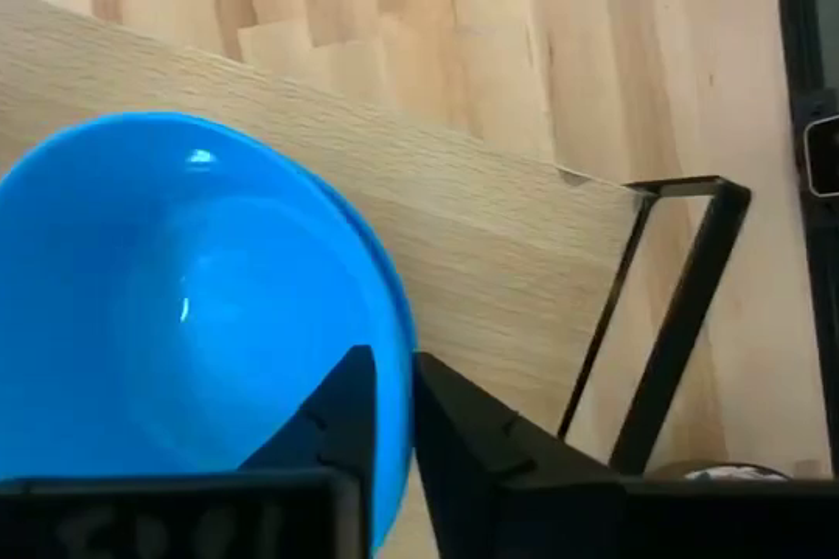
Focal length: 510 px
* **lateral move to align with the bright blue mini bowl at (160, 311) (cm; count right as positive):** -7.3
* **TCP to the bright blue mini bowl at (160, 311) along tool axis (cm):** 5.5
